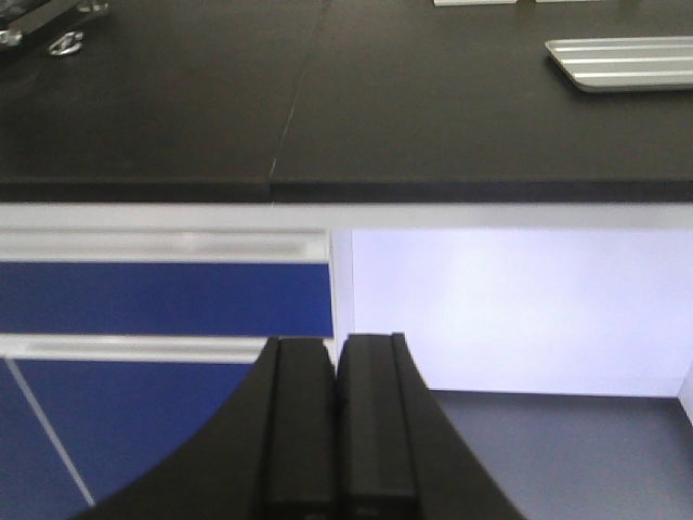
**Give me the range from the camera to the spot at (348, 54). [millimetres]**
698 mm

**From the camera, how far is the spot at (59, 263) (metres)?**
0.543 m

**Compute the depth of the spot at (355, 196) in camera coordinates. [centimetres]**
45.7 cm

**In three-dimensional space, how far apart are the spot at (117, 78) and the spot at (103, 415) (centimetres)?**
42.2 cm

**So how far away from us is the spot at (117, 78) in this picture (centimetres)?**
66.8 cm

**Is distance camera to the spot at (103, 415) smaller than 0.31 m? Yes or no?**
No

